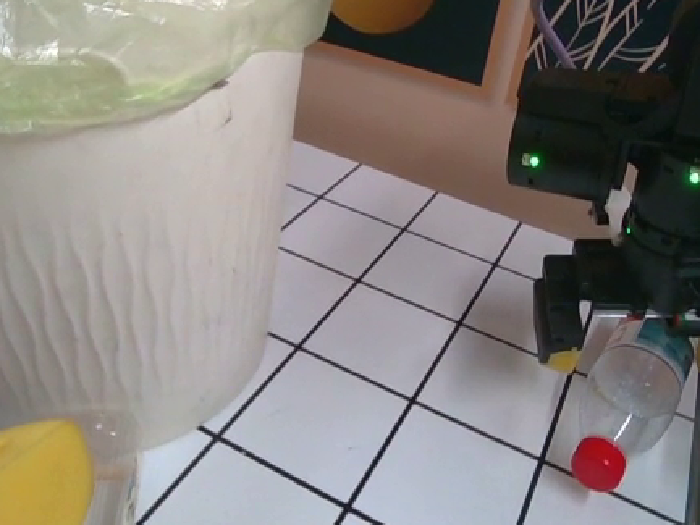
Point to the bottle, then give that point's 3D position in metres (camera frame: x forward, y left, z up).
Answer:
(639, 388), at (0.442, -0.204, -0.089)

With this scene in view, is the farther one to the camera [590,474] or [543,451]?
[543,451]

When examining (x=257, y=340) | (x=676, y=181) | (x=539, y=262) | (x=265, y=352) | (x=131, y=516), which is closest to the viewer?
(x=676, y=181)

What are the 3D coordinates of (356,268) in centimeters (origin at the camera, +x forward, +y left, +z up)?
(59.8, -0.7, -0.6)

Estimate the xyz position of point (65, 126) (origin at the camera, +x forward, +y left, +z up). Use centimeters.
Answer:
(26.0, 11.3, 5.4)

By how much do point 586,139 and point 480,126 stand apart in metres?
0.406

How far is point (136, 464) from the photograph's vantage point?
41.7 cm

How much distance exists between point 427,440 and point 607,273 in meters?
0.170

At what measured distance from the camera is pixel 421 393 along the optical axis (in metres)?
0.487

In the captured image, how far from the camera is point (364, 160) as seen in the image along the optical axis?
32.39 inches

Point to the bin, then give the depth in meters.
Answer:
(91,251), 0.310 meters

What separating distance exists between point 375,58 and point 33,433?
28.27 inches

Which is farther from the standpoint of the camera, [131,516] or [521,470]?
[521,470]

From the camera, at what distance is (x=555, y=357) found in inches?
16.53

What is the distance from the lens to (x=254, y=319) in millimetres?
436

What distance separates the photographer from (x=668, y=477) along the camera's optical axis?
17.47 inches

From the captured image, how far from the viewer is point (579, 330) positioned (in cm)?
40.1

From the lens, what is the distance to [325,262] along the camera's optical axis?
60.3cm

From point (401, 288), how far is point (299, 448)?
19.2 cm
